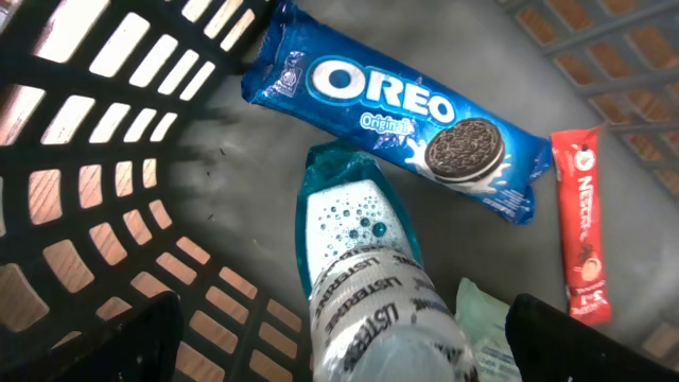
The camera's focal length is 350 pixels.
- Looking from the camera, where would a wedge on the Oreo pack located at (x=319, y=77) stop it from drifting sideways into the red packet located at (x=574, y=143), right or left?
- right
- If fog creeps into the image from the top edge, which of the Oreo pack or the red packet located at (x=574, y=143) is swallowed first?
- the Oreo pack
- To stop the red packet located at (x=574, y=143) from being pushed sideways into the Oreo pack, which side of the red packet located at (x=574, y=143) should a stopper go on, left or right, as the camera sees it?
- left
